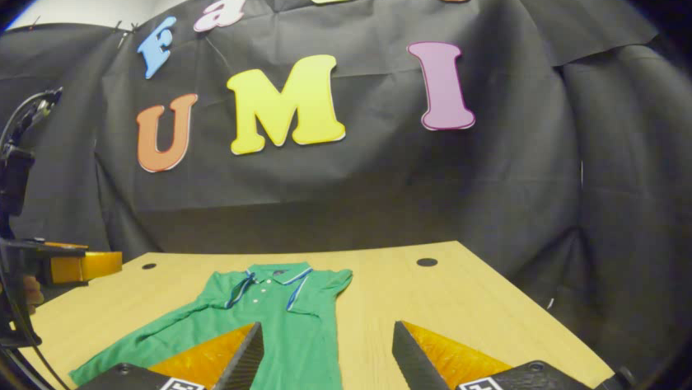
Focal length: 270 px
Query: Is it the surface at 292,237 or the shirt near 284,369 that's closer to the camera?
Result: the shirt near 284,369
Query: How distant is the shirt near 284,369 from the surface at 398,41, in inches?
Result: about 36.7 inches
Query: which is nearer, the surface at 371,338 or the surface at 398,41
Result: the surface at 371,338
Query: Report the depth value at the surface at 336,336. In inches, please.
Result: about 13.9 inches
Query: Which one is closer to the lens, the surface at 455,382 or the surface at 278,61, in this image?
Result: the surface at 455,382
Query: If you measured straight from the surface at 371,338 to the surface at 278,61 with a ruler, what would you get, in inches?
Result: about 34.5 inches
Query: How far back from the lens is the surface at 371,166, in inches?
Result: about 27.5 inches
